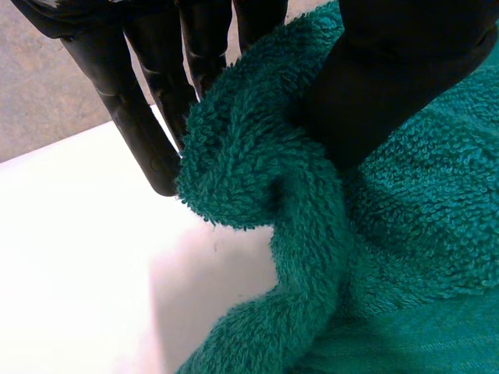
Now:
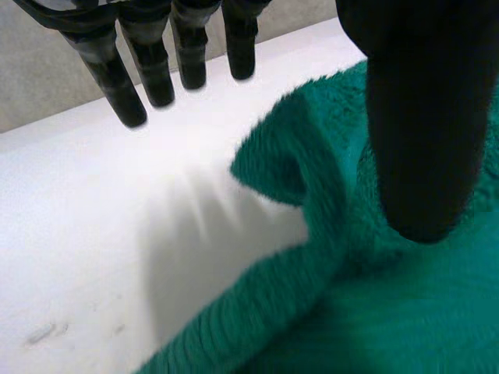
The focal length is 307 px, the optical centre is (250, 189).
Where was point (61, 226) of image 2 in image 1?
[23, 285]
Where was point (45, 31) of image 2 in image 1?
[23, 67]
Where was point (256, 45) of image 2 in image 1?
hidden
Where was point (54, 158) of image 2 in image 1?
[27, 200]
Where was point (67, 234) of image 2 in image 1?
[28, 295]
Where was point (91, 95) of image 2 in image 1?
[73, 129]
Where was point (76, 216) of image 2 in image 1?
[41, 272]
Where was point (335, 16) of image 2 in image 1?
hidden
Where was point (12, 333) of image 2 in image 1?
out of view
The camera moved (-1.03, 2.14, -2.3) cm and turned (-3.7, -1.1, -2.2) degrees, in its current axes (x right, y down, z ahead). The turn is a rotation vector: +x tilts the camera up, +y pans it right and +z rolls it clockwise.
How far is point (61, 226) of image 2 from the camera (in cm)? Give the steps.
Same point in image 1: (23, 285)
Lens distortion: small
With the camera's turn undone = (23, 285) rotated by (3.7, 1.1, 2.2) degrees = (33, 254)
Disparity in x = 33 − 61 = -28 px
Pixels from centre = 33 − 250 = -217 px
Depth = (focal length × move right − pixels from centre × move ahead) ÷ disparity = (307 × (-1.03) − (-217) × (-2.3)) ÷ (-28) = (-316.21 − 499.1) ÷ (-28) = -815.31 ÷ (-28) = 29.1 cm
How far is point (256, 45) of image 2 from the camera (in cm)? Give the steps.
Same point in image 1: hidden, so can't triangulate
Depth ≈ 68.6 cm
